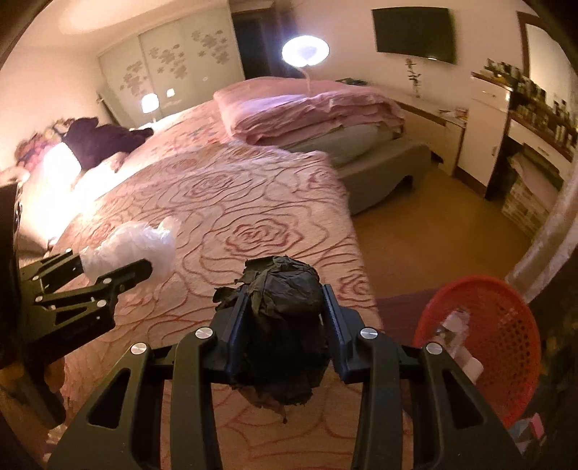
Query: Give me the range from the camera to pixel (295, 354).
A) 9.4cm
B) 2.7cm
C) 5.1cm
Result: A
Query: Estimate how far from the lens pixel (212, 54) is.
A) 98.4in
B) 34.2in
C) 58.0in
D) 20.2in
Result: A
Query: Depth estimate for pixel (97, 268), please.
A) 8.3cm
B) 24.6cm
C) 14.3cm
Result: C
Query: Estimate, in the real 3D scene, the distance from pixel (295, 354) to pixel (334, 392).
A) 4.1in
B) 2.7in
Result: B
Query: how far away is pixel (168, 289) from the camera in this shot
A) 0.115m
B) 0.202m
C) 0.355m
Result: B
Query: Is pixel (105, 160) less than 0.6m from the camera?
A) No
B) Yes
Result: A
